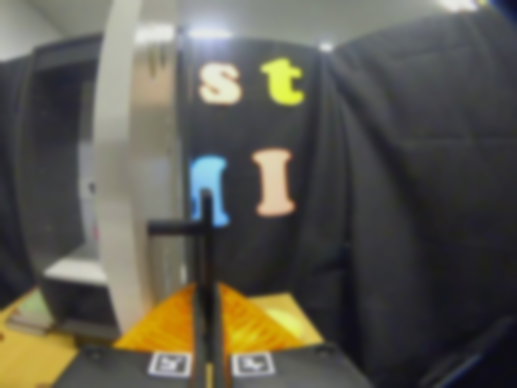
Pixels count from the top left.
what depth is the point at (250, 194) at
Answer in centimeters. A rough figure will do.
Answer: 38 cm.
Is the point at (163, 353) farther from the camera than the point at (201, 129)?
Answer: No.
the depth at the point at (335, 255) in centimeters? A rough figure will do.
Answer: 39 cm.
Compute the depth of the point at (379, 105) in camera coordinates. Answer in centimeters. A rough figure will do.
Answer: 32 cm.
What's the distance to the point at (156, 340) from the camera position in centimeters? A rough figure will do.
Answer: 7 cm.
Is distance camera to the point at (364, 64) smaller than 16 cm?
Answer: No.
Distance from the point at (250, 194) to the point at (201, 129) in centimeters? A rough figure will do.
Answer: 14 cm.
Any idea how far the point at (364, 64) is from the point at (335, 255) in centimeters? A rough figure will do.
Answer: 37 cm.
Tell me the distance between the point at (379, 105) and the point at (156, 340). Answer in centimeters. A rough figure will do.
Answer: 40 cm.
